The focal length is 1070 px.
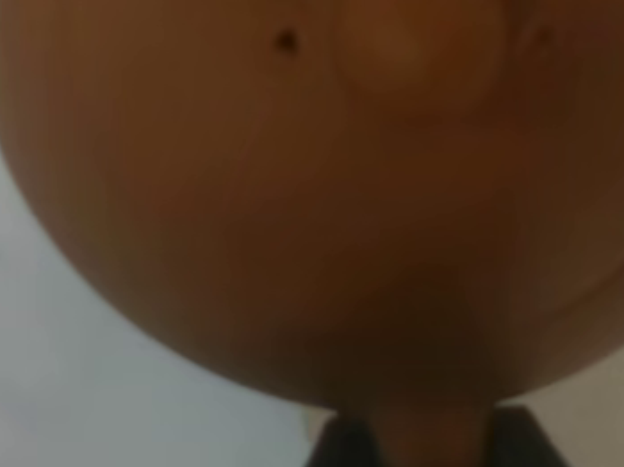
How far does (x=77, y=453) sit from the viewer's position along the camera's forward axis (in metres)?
0.270

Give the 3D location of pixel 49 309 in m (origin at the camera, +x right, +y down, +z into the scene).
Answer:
(-0.062, 0.018, 0.261)

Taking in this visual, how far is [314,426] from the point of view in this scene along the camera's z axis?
0.875 ft

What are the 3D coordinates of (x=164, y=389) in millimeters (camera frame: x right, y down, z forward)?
(-35, 38, 265)

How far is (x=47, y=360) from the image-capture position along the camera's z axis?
26.4 centimetres

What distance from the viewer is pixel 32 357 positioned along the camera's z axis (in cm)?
26.4

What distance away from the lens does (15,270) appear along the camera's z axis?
258mm

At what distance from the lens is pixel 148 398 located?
0.266m

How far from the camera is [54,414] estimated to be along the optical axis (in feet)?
0.878

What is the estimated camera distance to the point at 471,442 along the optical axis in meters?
0.107

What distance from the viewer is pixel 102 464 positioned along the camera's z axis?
271mm
